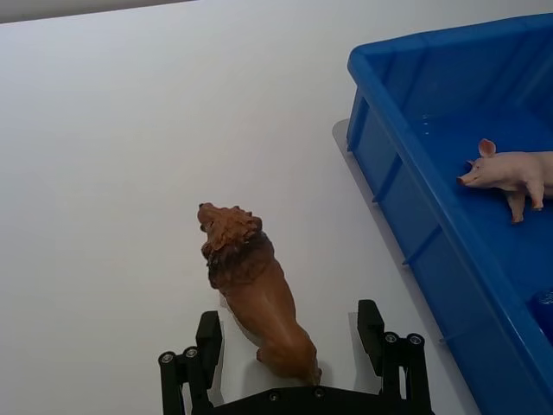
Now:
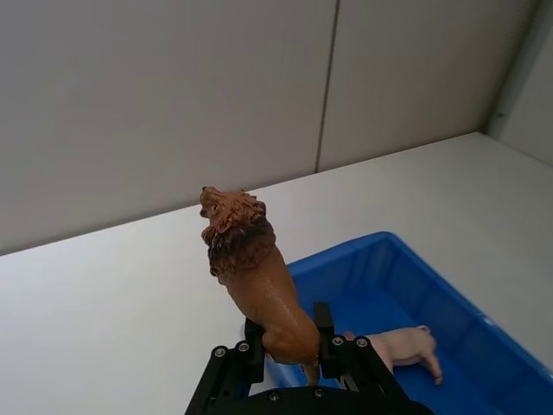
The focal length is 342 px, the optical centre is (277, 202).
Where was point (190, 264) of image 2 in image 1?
[275, 52]
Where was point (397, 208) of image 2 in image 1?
out of view
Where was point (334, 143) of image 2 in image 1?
out of view
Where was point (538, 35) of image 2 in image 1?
out of view
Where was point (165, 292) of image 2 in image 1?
[243, 75]
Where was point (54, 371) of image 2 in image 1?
[117, 131]
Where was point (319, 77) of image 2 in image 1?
out of view
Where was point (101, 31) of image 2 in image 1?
out of view
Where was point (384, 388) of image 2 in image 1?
on the gripper
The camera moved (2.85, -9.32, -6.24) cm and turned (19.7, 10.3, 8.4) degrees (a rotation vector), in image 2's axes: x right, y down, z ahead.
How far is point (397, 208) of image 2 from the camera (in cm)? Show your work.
In image 1: out of view, so can't triangulate
Depth by eye ≈ 51.4 cm
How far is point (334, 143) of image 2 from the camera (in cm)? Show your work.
In image 1: out of view, so can't triangulate
Depth by eye ≈ 56.9 cm
